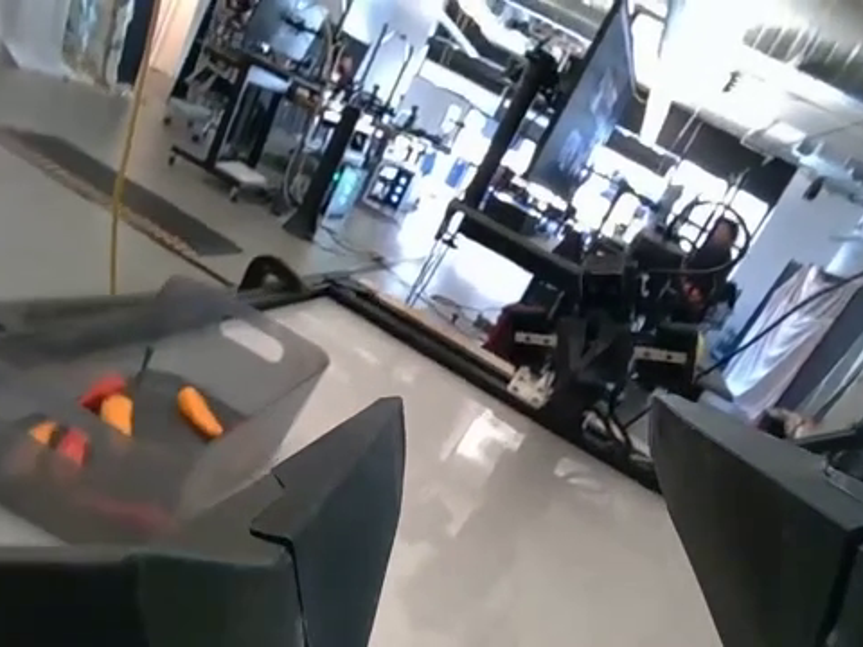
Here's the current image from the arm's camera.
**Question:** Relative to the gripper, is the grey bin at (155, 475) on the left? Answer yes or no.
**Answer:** Yes

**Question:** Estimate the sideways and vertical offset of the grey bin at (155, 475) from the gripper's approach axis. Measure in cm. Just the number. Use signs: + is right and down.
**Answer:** (-15.9, 10.3)

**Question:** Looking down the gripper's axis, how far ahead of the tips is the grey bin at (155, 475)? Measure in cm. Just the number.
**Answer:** 13.6

